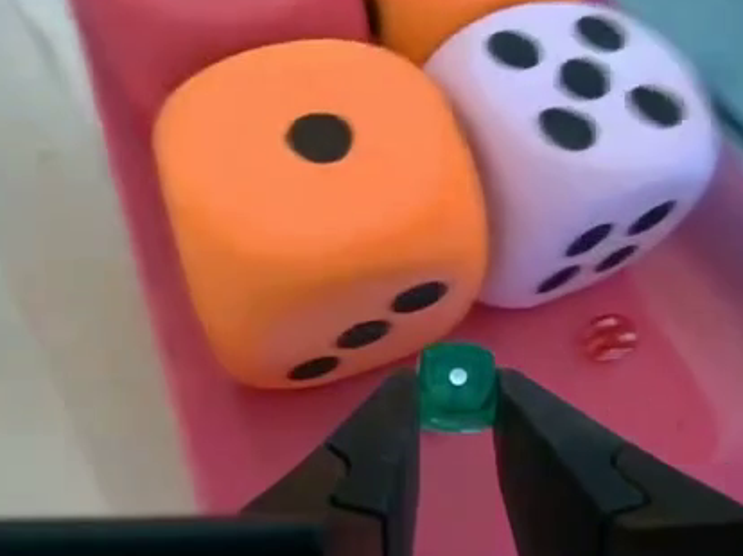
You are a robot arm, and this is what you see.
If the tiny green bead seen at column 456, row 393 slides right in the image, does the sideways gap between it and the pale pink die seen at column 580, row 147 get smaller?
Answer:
yes
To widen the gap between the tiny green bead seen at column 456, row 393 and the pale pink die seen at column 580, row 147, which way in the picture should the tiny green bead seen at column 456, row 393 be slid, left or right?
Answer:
left
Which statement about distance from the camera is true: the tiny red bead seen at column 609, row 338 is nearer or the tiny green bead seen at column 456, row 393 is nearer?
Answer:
the tiny green bead is nearer
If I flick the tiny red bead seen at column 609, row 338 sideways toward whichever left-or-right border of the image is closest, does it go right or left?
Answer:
right
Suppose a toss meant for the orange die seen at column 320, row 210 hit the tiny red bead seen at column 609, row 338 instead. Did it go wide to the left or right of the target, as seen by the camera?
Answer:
right
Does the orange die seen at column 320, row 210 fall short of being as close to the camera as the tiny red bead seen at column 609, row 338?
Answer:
no
